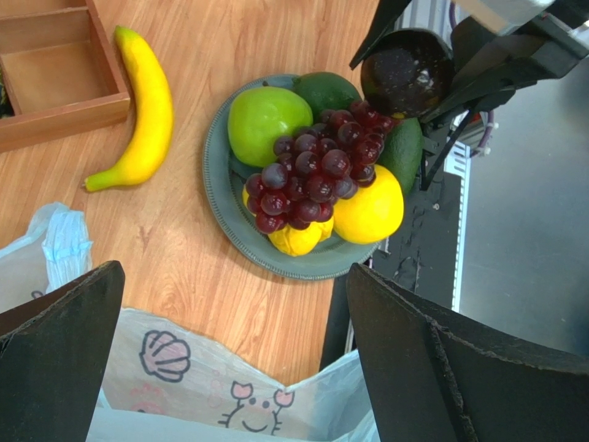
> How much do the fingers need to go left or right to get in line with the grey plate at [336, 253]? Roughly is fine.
right: 10 centimetres
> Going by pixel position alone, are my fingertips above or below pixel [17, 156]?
below
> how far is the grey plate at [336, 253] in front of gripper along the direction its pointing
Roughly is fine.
16 centimetres
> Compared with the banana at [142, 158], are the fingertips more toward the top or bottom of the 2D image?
bottom
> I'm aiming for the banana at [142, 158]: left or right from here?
left
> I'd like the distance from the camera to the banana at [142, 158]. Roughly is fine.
35 centimetres
